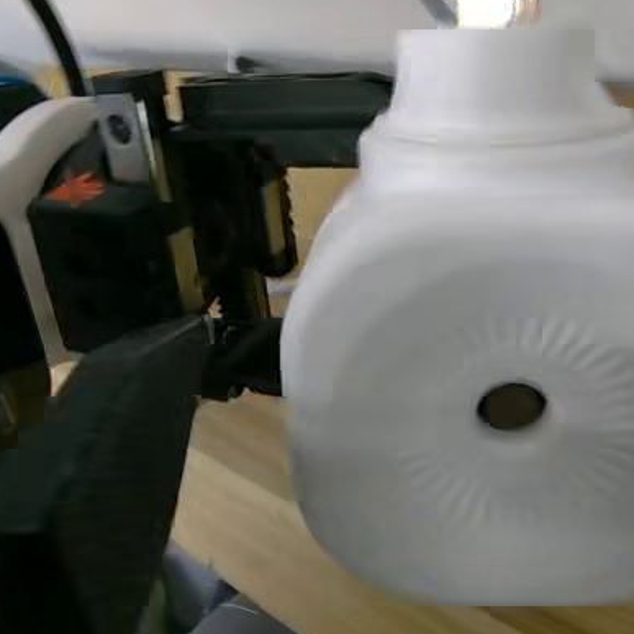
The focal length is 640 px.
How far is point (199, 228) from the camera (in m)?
0.140
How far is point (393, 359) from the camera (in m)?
0.077
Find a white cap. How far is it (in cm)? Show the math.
Location: (513, 86)
Opposite edges: (502, 30), (507, 143)
Size in the image = sqrt((507 - 502)**2 + (143 - 30)**2) = 113 px
True size ~ 1.2 cm
Depth = focal length * true size / size in the image = 640 * 1.2 / 113 = 6.8 cm
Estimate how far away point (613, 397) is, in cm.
7.4
